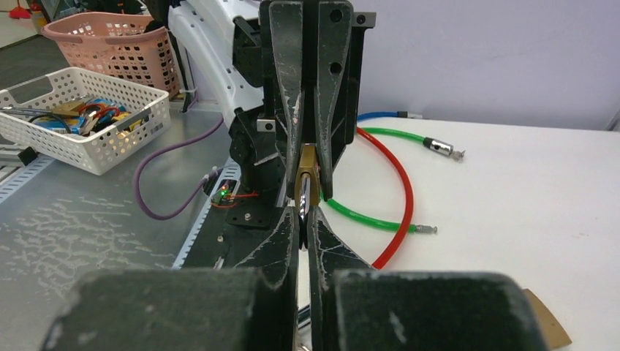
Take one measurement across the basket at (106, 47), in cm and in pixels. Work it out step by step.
Physical size: about 28.9 cm
Edge pixels: (51, 23), (173, 59)
Apparent size = sqrt((173 - 51)^2 + (59 - 23)^2) = 127 px
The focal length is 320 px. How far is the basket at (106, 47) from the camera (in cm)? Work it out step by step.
Distance = focal length * physical size / apparent size = 320 * 28.9 / 127 = 72.8 cm
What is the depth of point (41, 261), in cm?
43.1
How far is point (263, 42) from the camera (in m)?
0.217
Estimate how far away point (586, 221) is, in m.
0.497
